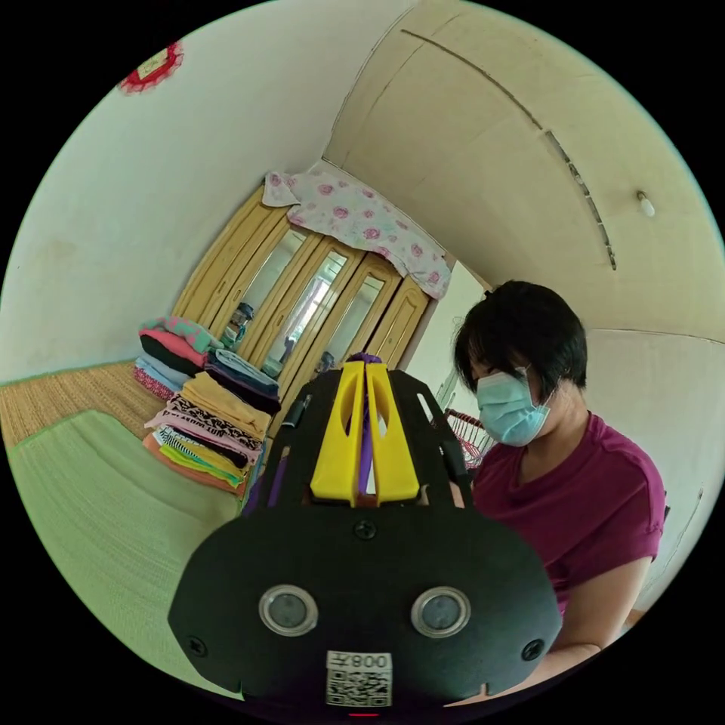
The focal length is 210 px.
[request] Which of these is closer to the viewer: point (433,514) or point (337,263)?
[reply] point (433,514)
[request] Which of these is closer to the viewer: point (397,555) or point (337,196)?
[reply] point (397,555)
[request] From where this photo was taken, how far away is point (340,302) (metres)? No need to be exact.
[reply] 2.2
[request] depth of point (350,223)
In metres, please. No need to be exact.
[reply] 1.9
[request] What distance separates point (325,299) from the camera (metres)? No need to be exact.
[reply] 2.1
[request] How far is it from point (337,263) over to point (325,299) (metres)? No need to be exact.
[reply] 0.4
